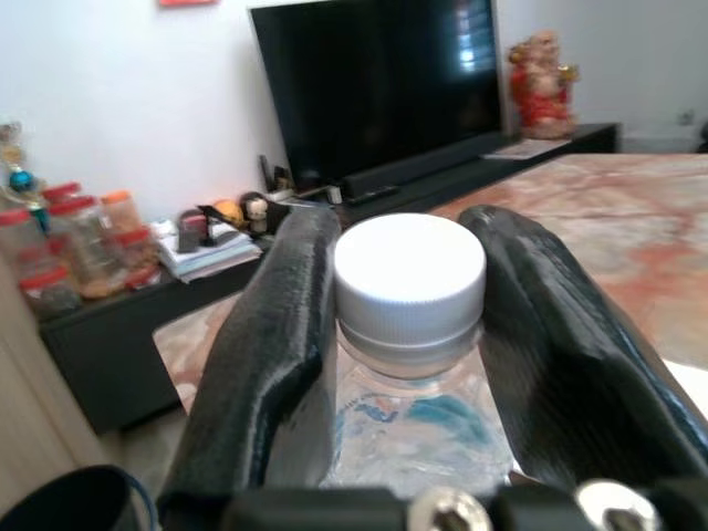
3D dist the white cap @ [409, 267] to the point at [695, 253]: 19.5 inches.
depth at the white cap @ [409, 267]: 3.1 inches.
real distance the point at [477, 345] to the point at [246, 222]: 60.5 inches.
